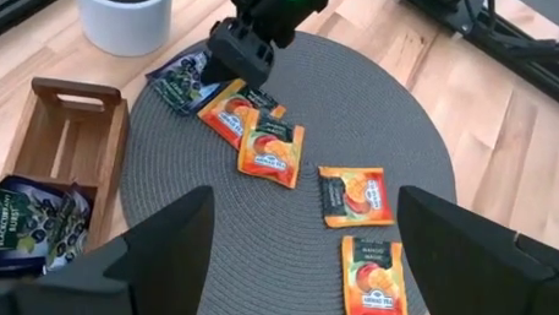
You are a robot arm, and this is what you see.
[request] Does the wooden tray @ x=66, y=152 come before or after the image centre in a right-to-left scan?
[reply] after
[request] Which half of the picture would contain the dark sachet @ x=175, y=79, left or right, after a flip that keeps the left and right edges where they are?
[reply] left
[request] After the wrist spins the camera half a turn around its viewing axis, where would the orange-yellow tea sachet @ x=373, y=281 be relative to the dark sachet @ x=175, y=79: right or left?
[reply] left
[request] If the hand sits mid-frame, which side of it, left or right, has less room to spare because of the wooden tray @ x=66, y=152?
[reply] left
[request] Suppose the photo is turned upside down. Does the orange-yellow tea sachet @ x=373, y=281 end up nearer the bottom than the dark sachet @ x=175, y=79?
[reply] no
